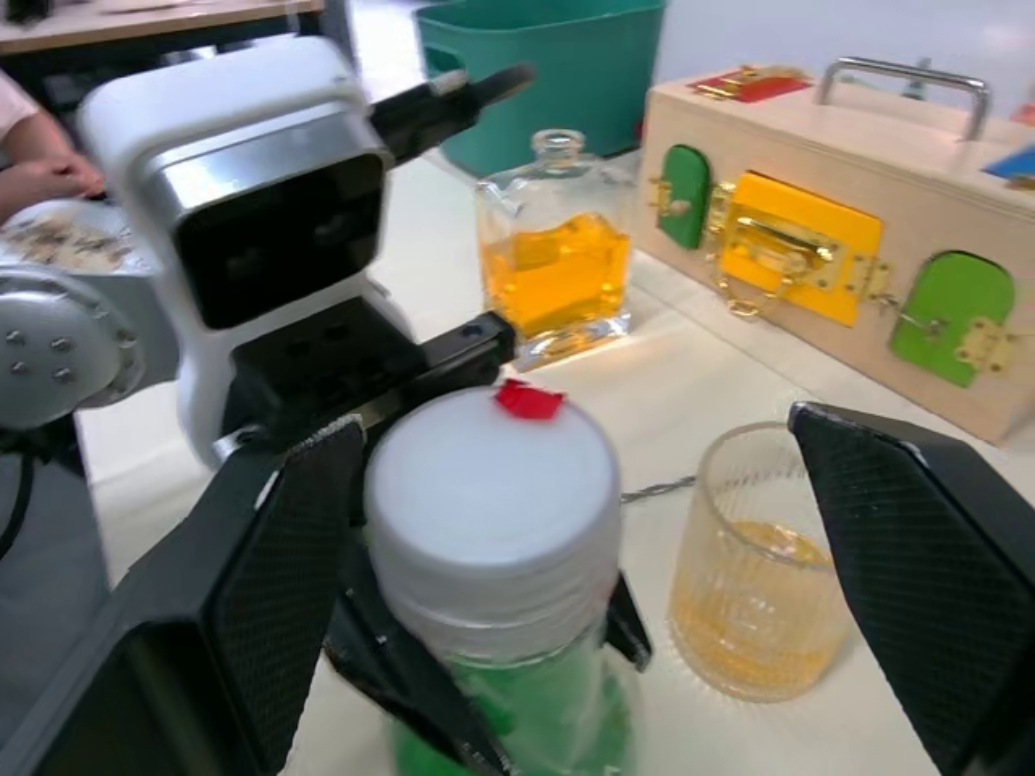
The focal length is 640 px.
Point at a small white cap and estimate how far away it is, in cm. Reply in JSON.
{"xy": [494, 516], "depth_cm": 9.9}
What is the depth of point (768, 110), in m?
0.420
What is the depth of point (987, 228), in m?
0.311
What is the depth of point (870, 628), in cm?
8.0
